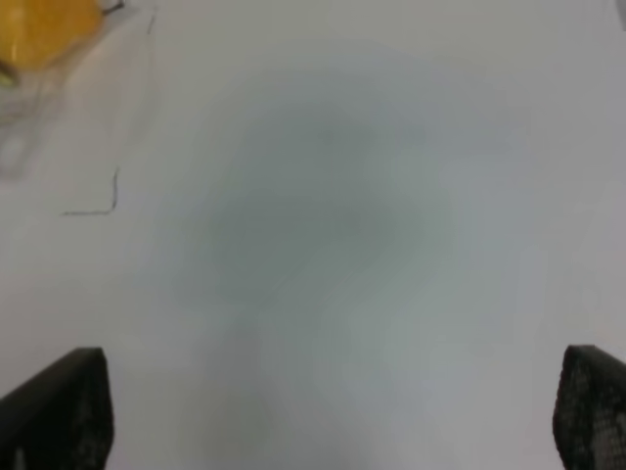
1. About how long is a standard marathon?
About 42.2 km
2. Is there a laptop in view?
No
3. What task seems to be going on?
Unclear, perhaps moving over a tabletop
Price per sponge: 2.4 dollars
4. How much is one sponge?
2.4 dollars
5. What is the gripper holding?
The gripper doesn't appear to be holding anything.
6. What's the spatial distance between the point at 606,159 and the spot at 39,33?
465 millimetres.
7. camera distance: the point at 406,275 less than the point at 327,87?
Yes.
